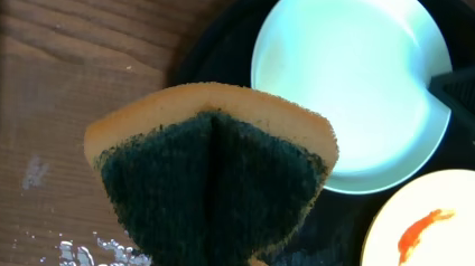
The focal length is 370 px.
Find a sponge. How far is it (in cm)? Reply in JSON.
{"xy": [212, 157], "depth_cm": 6.9}
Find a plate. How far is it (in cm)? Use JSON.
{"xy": [351, 54], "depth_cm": 31.7}
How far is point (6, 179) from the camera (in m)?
0.27
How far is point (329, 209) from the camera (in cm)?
31.4
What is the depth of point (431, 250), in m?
0.32
